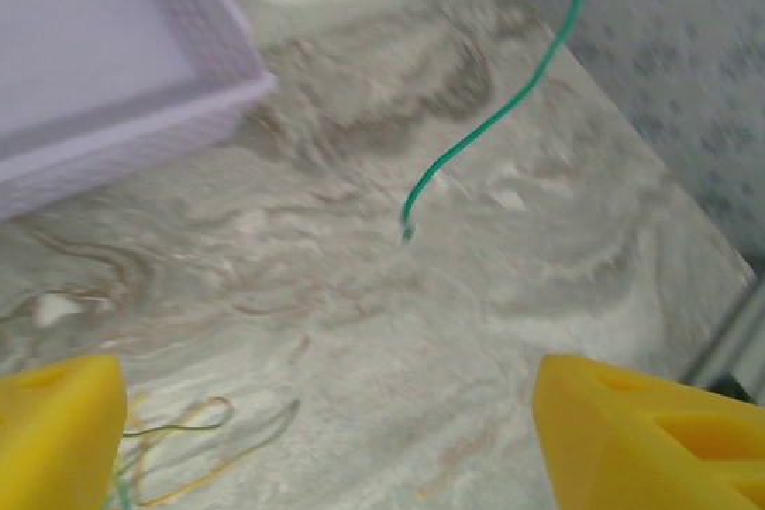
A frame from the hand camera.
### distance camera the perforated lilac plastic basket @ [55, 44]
389 millimeters.

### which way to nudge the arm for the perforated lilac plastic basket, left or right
Left.

